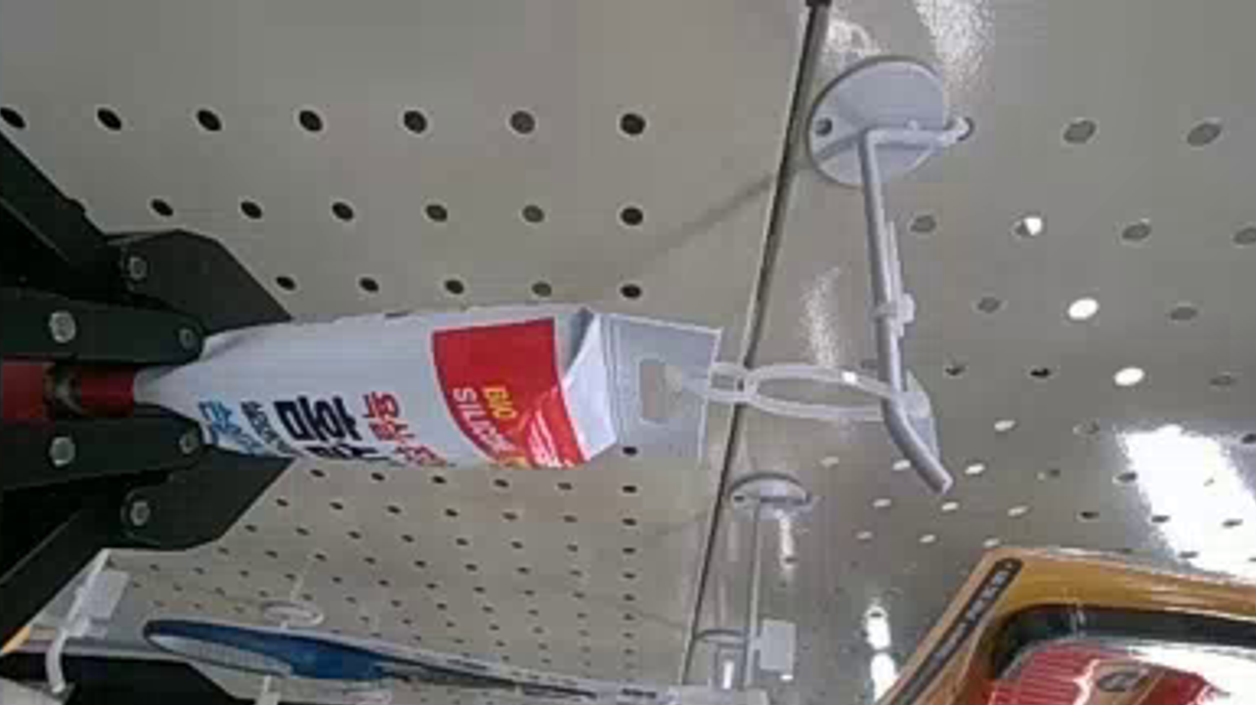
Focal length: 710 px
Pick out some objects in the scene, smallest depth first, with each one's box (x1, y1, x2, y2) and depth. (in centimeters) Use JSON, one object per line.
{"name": "white display hook", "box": [809, 59, 969, 493], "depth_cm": 17.3}
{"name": "blue handled tool", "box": [144, 620, 385, 682], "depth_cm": 25.8}

